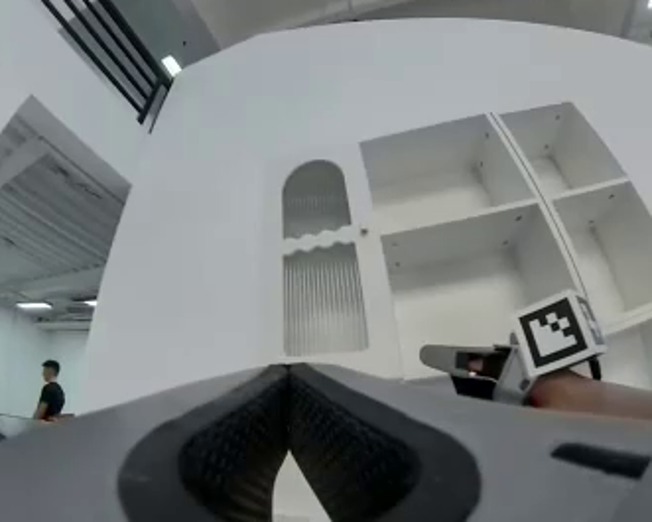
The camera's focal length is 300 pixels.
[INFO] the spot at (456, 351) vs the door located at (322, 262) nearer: The spot at (456, 351)
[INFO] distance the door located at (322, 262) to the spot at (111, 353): 103.1 centimeters
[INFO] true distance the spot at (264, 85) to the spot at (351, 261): 144.5 centimeters
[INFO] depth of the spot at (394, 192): 103.9 centimeters
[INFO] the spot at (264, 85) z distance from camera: 157.9 centimeters
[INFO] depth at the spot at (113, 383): 99.5 centimeters
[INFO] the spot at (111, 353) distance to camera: 105.4 centimeters
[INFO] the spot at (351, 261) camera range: 68.6 centimeters
